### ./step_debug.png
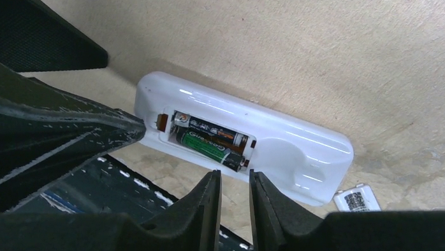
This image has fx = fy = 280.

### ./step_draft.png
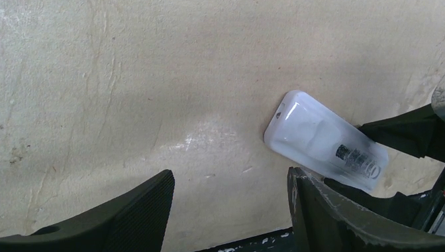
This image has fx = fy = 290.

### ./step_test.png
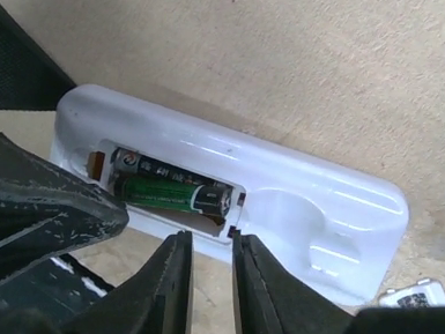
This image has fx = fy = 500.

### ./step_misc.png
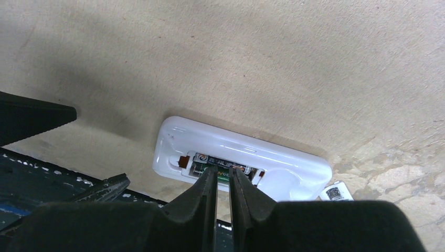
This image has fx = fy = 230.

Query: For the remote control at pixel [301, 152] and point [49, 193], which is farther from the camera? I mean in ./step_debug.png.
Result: point [49, 193]
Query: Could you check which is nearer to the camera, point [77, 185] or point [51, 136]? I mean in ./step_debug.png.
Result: point [51, 136]
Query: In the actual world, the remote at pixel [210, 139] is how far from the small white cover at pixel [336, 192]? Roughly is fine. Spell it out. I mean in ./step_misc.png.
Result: five inches
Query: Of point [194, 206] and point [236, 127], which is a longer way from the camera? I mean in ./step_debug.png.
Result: point [236, 127]
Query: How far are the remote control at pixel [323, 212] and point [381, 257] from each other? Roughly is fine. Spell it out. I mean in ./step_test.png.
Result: one inch
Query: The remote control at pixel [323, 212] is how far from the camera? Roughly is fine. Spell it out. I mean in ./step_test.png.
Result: seven inches
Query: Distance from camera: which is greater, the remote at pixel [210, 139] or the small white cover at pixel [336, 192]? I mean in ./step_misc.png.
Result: the small white cover
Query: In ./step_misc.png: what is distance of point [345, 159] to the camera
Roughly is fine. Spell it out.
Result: seven inches
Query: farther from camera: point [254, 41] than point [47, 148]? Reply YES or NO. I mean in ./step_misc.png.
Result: NO
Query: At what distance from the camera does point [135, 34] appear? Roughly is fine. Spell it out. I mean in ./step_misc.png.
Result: five inches
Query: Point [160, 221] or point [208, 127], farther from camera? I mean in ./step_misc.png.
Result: point [208, 127]
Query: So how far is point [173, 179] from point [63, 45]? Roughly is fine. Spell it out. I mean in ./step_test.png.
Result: three inches
